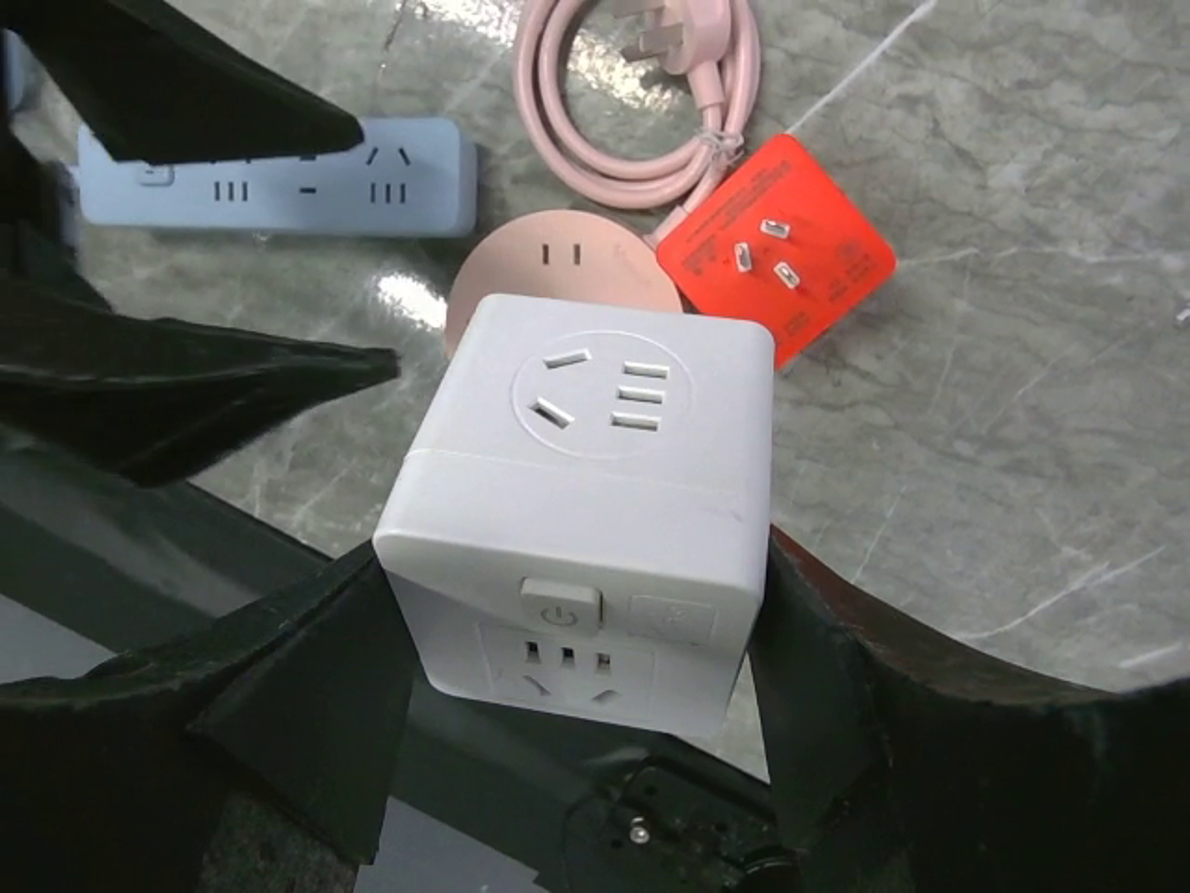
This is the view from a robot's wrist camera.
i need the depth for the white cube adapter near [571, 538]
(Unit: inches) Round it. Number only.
4
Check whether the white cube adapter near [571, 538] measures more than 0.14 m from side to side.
No.
